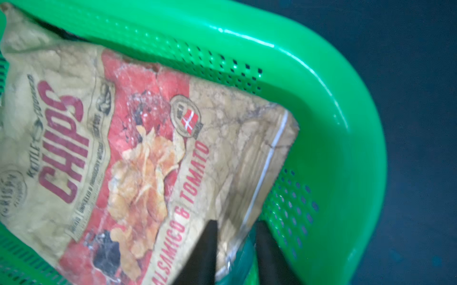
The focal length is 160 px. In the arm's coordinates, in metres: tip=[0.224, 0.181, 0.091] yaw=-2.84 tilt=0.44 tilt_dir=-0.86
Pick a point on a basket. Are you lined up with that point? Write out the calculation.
Basket: pixel (296, 57)
Spot straight below the gripper: (235, 226)
Error right in the image ≈ 0.029 m
Error up in the image ≈ 0.087 m
Image right, in the arm's axes = (cos(yaw), sin(yaw)) = (cos(-2.84), sin(-2.84)) = (-0.955, -0.297)
Image up, in the arm's axes = (-sin(yaw), cos(yaw)) = (0.297, -0.955)
Move = error right × image right + error up × image up = 0.029 × (-0.955, -0.297) + 0.087 × (0.297, -0.955) = (-0.002, -0.092) m
New position = tip + move = (0.224, 0.181) + (-0.002, -0.092) = (0.222, 0.089) m
Length of the move = √((-0.002)² + (-0.092)²) = 0.092 m
Lined up (within 0.02 m)? 0.092 ≥ 0.02, so no
